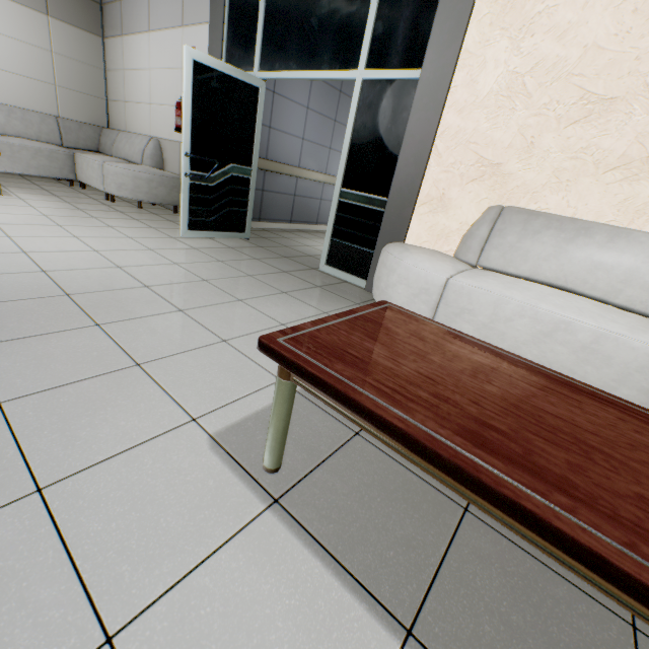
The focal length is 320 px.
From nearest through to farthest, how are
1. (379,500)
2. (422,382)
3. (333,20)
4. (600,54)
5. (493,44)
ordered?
(422,382) → (379,500) → (600,54) → (493,44) → (333,20)

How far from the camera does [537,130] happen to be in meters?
2.42

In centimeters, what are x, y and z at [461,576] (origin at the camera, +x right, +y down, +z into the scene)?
(42, 77, 99)

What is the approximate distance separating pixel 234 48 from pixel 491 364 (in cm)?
514

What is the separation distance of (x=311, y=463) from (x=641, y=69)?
10.1ft

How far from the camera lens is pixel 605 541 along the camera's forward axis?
0.56m

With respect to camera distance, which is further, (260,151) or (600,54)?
(260,151)

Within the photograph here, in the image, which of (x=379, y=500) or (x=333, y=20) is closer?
(x=379, y=500)

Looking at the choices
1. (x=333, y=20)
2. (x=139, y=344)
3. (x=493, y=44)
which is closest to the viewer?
(x=139, y=344)

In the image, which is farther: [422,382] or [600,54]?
[600,54]

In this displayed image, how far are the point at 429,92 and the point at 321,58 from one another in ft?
4.71

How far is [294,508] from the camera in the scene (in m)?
1.08

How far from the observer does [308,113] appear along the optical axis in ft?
19.1

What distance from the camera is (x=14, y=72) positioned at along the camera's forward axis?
5.46 metres

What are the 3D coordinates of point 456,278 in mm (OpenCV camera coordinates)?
(873, -304, 2141)

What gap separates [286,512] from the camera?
3.48 feet

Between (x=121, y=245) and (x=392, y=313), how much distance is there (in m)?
3.13

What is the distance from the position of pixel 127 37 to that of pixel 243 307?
645cm

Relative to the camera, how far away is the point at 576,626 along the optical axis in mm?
924

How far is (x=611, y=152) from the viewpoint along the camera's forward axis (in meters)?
2.20

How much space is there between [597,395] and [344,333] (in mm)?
863

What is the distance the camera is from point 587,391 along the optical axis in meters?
1.09

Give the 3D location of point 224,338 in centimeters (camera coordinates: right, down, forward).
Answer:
(-62, 9, 202)
